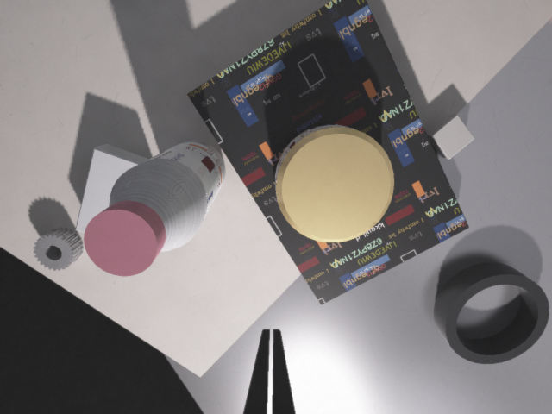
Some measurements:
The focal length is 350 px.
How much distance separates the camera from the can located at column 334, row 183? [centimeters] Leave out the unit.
24.7

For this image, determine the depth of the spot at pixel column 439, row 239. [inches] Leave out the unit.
11.8

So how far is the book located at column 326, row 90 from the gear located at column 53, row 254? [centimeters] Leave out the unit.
27.0

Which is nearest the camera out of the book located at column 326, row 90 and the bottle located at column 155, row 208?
bottle

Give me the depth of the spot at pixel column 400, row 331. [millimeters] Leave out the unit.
354

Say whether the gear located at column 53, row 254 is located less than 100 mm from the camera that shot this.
no

